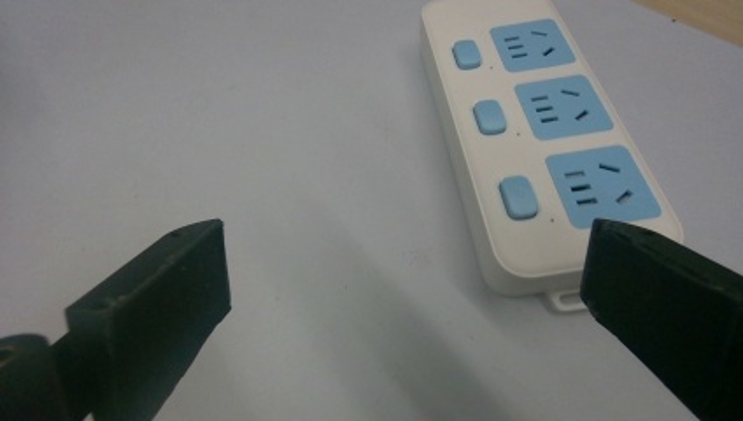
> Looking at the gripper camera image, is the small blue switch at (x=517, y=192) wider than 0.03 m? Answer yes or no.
No
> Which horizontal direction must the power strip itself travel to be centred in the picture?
Left
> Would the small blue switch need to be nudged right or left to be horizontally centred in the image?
Left
